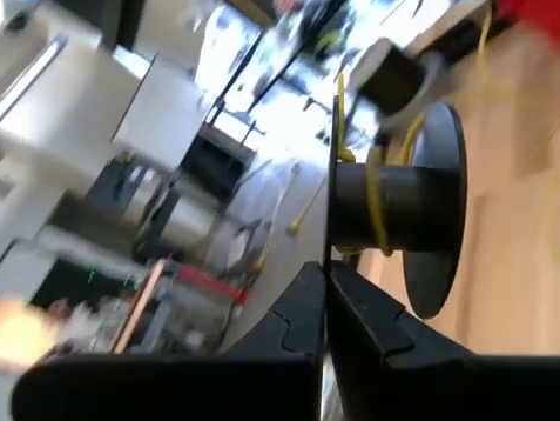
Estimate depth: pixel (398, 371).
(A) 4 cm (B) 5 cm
B
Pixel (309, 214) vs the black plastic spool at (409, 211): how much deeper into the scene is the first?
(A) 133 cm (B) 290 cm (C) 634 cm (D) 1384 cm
B
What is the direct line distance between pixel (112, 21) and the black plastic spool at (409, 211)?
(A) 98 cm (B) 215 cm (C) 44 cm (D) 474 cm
D
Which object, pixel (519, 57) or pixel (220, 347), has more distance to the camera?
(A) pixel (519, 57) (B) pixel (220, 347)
B
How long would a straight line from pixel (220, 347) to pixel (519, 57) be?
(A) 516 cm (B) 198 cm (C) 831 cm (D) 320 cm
D
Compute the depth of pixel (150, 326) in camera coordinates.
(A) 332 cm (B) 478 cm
A
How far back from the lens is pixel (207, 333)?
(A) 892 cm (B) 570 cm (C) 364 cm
C
